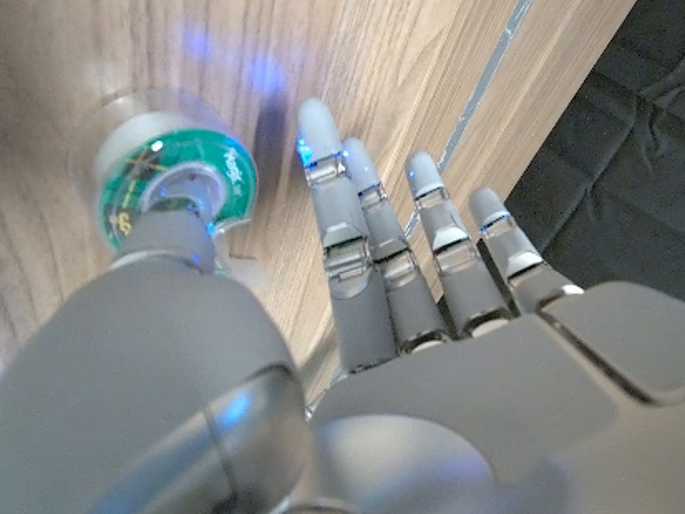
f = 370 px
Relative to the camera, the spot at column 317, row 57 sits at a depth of 16 cm.
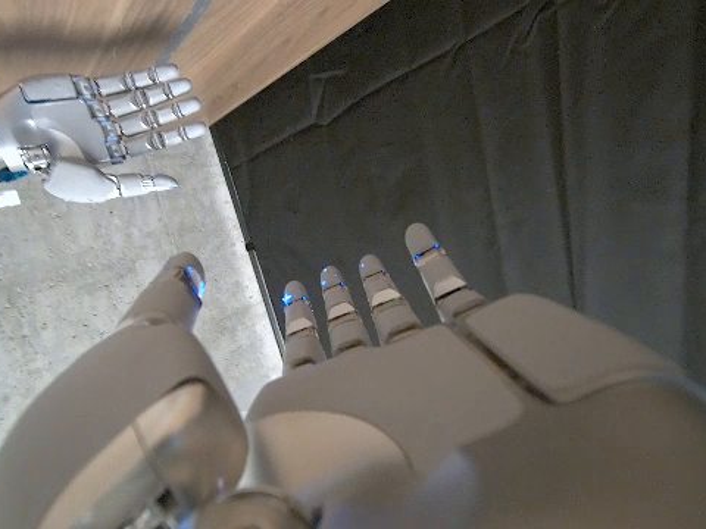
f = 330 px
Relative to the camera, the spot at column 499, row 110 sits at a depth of 50 cm.
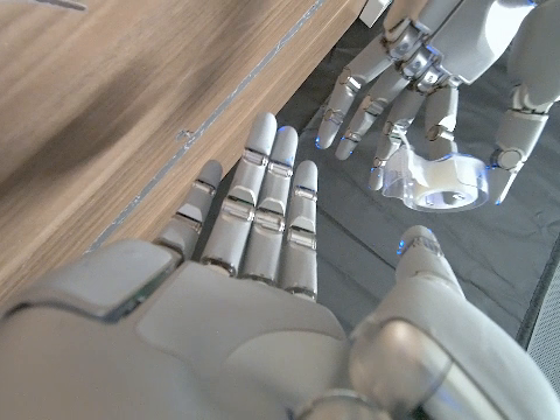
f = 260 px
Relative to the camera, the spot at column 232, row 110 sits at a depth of 37 cm.
